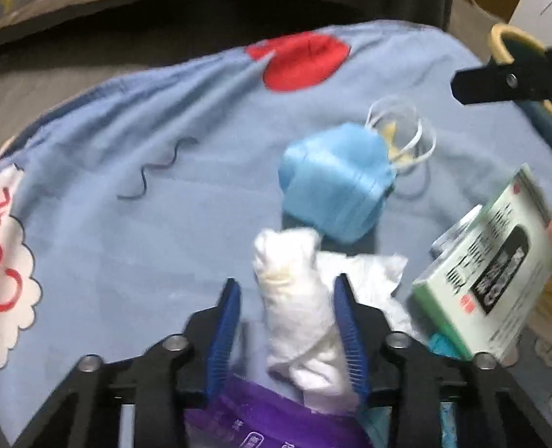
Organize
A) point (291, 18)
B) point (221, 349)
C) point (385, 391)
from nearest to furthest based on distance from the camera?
1. point (385, 391)
2. point (221, 349)
3. point (291, 18)

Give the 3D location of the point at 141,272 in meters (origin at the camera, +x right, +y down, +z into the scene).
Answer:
(-0.073, 0.027, 0.150)

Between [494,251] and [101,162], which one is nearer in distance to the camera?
[494,251]

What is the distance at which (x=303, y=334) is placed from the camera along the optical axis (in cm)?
11.9

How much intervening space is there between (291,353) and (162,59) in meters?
0.674

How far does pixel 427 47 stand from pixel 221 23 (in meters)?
0.587

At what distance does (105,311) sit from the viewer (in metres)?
0.138

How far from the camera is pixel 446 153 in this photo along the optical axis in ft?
0.622

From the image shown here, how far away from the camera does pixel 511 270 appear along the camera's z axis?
5.11 inches

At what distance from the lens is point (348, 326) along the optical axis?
0.095 metres

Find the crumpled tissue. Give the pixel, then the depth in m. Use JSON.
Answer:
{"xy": [302, 304], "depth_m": 0.122}

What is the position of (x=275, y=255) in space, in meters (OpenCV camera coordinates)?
(0.000, 0.014, 0.129)

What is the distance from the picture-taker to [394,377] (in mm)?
66

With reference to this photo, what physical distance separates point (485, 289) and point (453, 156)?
0.108 metres

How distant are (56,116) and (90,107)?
0.036m

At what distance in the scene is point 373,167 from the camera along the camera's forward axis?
0.162 meters

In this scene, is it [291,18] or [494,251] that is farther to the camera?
[291,18]

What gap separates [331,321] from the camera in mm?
120
